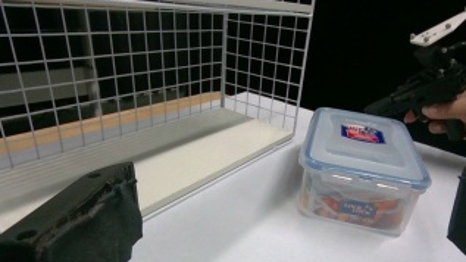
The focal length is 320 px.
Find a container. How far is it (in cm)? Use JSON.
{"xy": [360, 171], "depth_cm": 29.8}
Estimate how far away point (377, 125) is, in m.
0.41
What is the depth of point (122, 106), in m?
0.50
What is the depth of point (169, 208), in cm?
32.7
